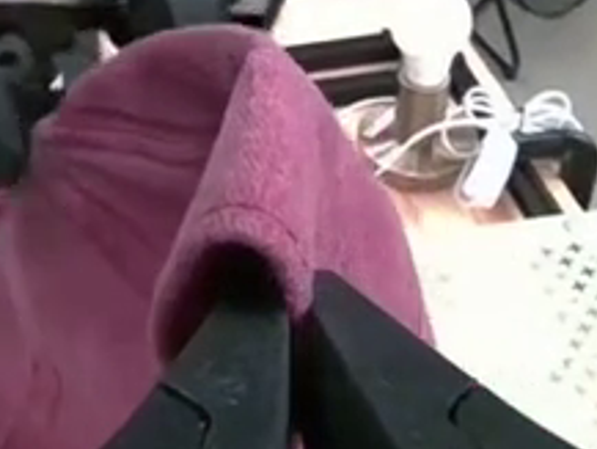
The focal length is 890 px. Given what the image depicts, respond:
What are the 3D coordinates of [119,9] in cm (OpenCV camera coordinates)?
(-5.5, -6.6, 26.6)

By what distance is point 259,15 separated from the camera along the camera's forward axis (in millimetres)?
291

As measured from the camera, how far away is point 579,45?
2358 millimetres

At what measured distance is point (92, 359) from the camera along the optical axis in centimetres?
16.7

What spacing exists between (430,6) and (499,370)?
325 millimetres

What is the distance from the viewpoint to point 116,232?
0.167m

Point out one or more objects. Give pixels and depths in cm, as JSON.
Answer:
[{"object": "maroon hat", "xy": [103, 194], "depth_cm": 17.0}]

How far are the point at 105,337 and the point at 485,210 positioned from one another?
56.4cm

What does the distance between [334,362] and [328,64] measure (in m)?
0.754

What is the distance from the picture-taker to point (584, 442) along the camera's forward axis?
1.311 ft

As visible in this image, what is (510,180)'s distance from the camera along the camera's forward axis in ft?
2.348

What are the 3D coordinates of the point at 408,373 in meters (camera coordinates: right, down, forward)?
(0.009, 0.013, 0.079)

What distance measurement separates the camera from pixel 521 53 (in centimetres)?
233.8

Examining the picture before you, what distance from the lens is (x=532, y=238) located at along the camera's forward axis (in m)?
0.483

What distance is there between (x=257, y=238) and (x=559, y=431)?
33.8cm
